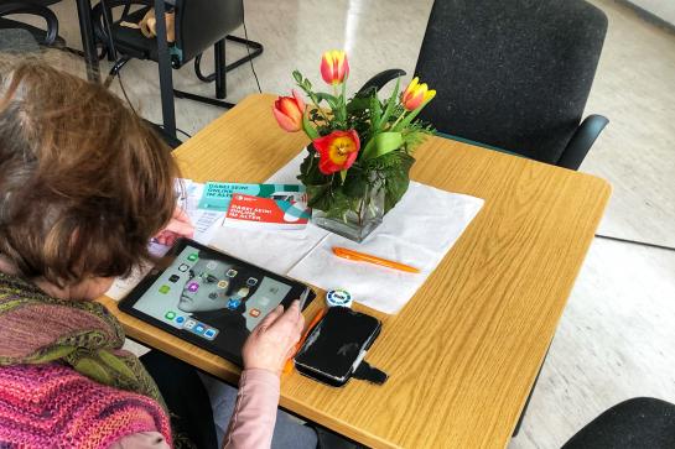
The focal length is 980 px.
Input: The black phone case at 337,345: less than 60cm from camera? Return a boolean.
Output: false
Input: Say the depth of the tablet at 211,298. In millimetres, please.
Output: 1463mm
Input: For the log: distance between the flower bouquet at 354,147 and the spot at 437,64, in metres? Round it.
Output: 0.82m
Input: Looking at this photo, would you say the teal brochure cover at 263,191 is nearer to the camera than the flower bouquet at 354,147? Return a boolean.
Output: false
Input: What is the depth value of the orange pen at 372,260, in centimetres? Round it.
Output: 155cm
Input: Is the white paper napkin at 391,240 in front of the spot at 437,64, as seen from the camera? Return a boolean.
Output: true
